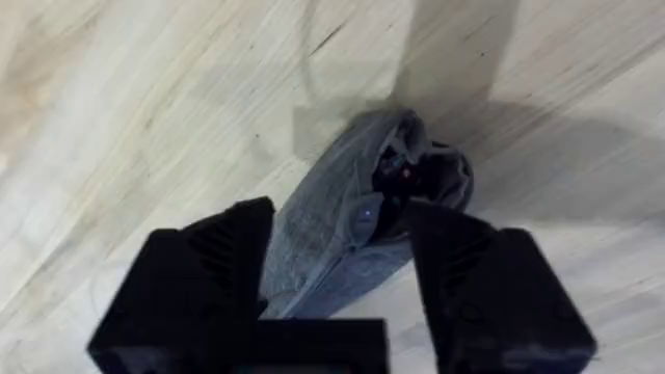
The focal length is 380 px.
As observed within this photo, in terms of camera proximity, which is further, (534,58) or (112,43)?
(112,43)

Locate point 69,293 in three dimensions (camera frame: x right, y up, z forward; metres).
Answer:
(-0.316, -0.132, 0.447)

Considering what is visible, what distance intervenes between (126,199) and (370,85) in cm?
26.3

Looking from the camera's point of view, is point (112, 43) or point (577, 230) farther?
point (112, 43)

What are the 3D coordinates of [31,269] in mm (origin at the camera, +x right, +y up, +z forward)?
(-361, -104, 449)

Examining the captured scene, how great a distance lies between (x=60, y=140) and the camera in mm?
361

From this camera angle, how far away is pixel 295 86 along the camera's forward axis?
0.282 meters

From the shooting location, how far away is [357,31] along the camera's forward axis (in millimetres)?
257

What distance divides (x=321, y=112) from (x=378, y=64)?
5.5cm

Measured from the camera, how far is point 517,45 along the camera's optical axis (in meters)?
0.236

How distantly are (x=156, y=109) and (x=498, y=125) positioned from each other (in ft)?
0.886

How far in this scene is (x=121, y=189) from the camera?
365mm

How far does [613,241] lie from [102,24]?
418 millimetres

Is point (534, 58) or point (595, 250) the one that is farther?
point (595, 250)

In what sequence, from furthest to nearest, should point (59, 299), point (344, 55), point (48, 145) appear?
point (59, 299)
point (48, 145)
point (344, 55)

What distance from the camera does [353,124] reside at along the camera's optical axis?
281 mm

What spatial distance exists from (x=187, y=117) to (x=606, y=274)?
344 millimetres

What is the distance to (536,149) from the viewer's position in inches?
10.06

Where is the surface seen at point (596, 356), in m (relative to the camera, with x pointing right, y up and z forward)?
(0.206, -0.139, 0.300)

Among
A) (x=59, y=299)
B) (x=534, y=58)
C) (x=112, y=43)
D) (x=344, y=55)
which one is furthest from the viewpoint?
(x=59, y=299)

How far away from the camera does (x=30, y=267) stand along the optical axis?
0.448 meters

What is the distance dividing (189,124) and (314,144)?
11.0 cm

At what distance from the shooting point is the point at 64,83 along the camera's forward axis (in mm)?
335
